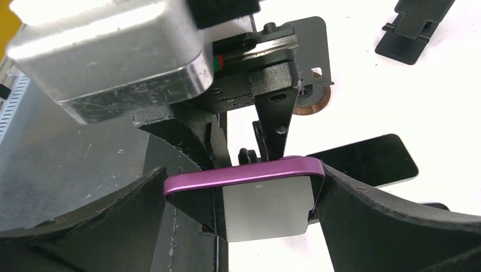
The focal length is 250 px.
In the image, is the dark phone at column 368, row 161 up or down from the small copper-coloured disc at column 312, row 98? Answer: Down
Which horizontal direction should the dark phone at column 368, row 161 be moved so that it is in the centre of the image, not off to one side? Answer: Left
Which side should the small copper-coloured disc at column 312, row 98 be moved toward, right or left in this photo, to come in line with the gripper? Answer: Left
